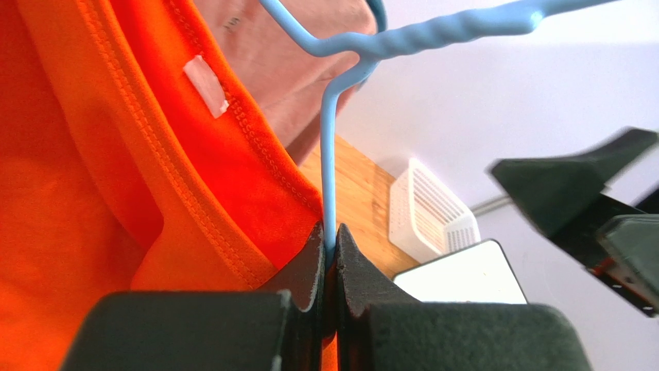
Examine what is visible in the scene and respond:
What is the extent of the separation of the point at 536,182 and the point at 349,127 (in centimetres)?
66.8

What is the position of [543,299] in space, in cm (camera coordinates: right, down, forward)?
(54.3, 28.8, 85.9)

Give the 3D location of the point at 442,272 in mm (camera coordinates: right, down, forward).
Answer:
(250, 194, 768)

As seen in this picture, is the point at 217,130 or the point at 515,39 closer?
the point at 217,130

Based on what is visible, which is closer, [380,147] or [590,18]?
[590,18]

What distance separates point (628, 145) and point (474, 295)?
1.986 ft

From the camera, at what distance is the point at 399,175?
1.01 m

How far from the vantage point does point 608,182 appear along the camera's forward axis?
234mm

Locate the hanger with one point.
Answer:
[329,154]

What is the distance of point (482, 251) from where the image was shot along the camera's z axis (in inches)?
31.55

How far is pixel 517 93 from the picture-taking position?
77.6 centimetres

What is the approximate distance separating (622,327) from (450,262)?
1.237ft

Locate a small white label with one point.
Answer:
[205, 85]

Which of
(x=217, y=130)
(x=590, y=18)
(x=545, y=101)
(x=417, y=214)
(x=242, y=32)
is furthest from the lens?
(x=417, y=214)

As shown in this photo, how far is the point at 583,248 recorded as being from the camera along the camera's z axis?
22.3cm

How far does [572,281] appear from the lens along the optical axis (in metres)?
0.82

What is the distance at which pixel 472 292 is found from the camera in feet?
2.49

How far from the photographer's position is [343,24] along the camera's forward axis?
0.26 meters

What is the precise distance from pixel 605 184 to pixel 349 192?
0.60 metres
